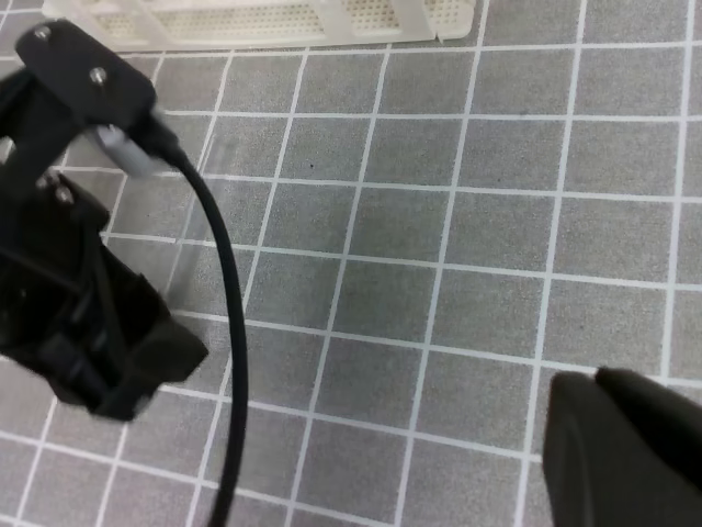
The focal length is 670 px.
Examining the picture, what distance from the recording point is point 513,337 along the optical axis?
0.28 m

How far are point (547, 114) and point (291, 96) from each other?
0.441ft

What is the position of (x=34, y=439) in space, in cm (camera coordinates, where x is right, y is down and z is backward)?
(-15.5, 8.0, -34.3)

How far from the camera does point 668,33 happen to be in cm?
30.4

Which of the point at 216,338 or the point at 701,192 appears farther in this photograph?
the point at 216,338

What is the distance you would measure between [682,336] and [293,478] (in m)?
0.17

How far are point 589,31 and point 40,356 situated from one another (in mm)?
279

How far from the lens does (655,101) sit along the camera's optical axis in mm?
296

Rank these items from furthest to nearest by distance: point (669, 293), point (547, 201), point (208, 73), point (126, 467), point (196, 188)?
point (208, 73), point (196, 188), point (126, 467), point (547, 201), point (669, 293)

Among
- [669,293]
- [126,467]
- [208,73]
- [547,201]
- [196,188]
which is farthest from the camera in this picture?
[208,73]

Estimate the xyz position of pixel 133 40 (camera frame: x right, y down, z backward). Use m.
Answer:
(-0.122, -0.143, -0.398)

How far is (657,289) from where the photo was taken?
27.3cm

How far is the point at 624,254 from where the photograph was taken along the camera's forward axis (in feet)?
0.92

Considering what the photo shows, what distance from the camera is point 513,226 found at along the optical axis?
0.30m

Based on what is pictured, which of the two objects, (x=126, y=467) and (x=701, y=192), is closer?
(x=701, y=192)

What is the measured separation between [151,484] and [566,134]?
251 millimetres

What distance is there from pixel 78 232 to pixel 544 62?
0.22 m

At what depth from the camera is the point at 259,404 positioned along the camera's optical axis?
311 millimetres

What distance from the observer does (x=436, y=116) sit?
329mm

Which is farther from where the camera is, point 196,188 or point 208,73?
point 208,73

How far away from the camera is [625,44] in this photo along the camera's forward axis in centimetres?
30.9

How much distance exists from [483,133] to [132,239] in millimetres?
193

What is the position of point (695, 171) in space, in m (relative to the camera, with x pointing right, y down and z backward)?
(0.149, -0.046, -0.282)
